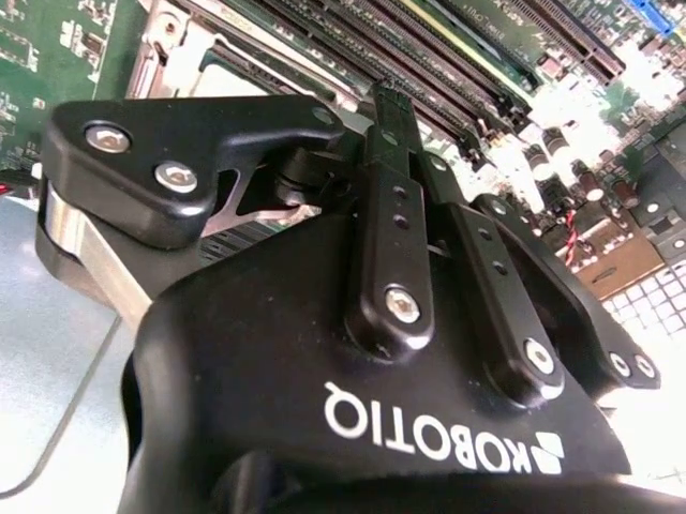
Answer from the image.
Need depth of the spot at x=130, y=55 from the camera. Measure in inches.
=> Depth: 6.1 inches.
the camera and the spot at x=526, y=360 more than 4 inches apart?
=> No.
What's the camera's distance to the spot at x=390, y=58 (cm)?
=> Close to 14.8 centimetres.
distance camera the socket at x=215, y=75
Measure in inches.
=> It's 5.9 inches away.
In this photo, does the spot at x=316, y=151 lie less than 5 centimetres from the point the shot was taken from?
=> No.
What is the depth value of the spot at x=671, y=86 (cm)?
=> The camera is 15.4 centimetres from the spot at x=671, y=86.
